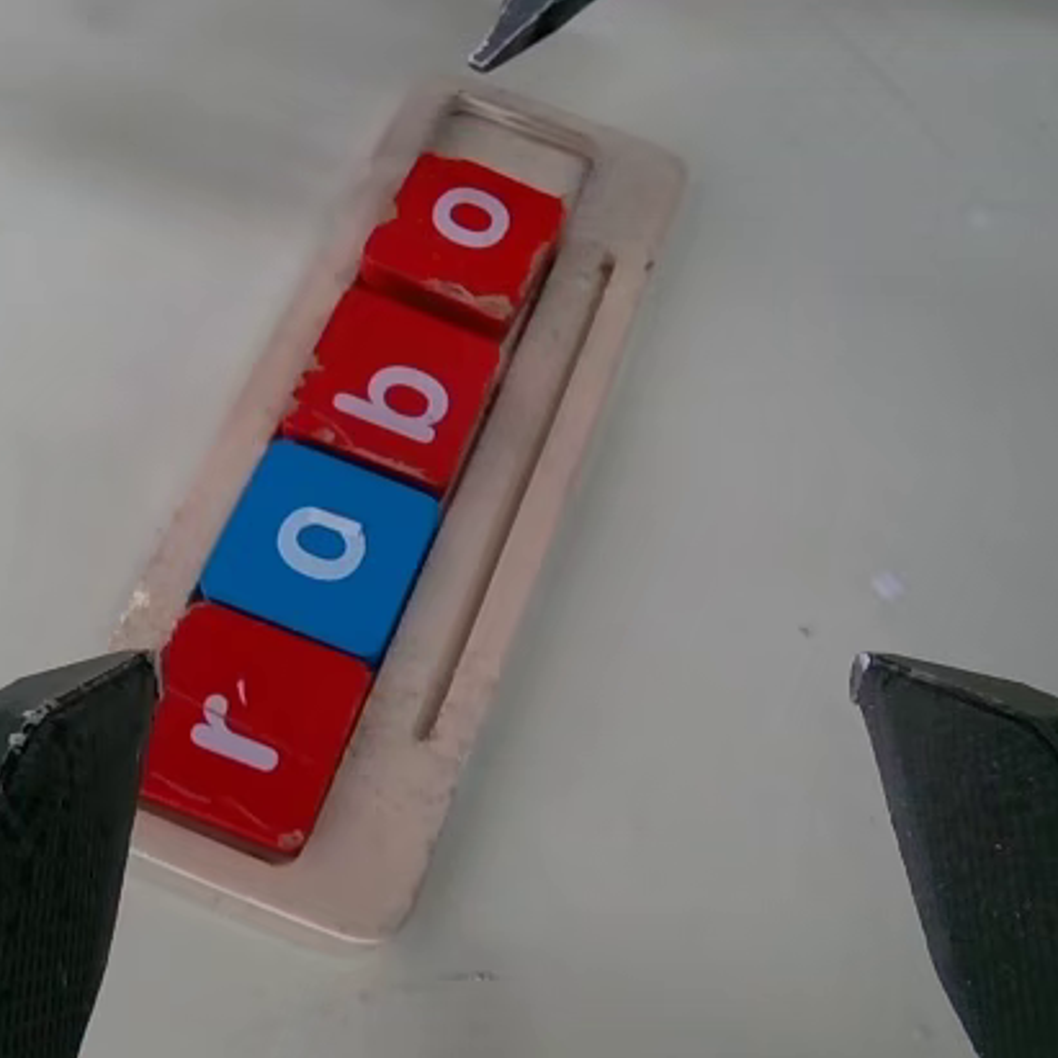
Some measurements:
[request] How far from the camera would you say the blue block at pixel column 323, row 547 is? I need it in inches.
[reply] 6 inches
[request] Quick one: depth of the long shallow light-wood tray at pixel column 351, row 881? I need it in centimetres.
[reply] 15 centimetres
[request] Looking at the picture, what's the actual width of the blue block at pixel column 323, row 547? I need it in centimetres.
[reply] 3 centimetres
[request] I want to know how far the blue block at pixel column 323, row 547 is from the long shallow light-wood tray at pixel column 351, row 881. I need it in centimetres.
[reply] 5 centimetres
